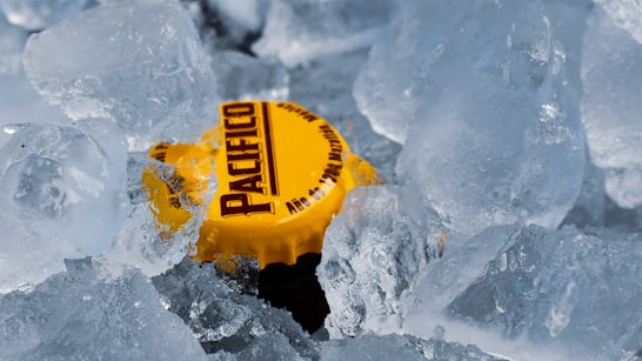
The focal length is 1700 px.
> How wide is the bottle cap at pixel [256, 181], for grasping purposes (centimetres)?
3.2 cm.
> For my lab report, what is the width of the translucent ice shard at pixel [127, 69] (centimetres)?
2.8 cm.
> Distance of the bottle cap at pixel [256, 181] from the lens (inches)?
9.4 in.
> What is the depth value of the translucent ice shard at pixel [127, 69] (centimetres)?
24.9 cm.
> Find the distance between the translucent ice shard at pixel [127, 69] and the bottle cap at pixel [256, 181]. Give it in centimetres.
2.7 cm.
